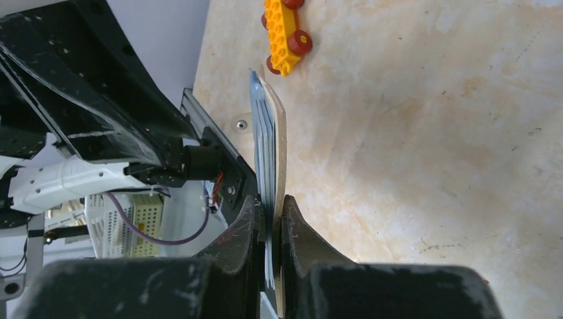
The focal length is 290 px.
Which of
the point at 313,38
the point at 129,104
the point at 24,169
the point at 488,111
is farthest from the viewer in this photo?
the point at 24,169

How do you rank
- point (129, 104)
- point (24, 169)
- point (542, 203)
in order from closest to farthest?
point (542, 203)
point (129, 104)
point (24, 169)

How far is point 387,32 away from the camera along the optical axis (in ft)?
0.831

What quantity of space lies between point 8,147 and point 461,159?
411mm

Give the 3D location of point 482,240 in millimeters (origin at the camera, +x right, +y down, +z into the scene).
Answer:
(134, 53, 189)

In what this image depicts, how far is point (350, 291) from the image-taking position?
0.103ft

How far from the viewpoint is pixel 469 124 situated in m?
0.198

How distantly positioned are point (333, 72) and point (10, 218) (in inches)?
20.61

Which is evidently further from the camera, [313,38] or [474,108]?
[313,38]

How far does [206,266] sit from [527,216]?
210 mm

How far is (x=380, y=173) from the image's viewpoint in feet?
0.841

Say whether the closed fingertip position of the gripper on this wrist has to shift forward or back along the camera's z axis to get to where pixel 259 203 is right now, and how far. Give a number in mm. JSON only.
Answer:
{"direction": "back", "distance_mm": 23}

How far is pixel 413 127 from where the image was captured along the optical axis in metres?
0.231

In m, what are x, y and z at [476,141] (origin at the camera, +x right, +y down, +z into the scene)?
(0.133, -0.013, 0.194)

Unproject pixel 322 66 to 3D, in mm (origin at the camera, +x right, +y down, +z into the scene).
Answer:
(46, -106, 321)

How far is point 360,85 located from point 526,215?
16.6 cm

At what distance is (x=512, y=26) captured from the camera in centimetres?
17.9

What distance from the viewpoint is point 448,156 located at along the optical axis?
209 mm

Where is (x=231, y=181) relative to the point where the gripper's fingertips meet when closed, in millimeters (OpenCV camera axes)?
(-81, 13, 338)

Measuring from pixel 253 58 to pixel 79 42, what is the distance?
0.921 feet

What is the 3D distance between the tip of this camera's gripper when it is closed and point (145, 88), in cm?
12.9

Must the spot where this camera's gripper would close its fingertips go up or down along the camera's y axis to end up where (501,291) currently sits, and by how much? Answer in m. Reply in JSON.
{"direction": "down", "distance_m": 0.062}

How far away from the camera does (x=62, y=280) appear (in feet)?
0.105

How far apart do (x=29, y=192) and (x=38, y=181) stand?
0.020 meters

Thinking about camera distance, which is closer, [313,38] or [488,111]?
[488,111]

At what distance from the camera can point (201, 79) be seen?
64.2 cm

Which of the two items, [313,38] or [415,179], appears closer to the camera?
[415,179]
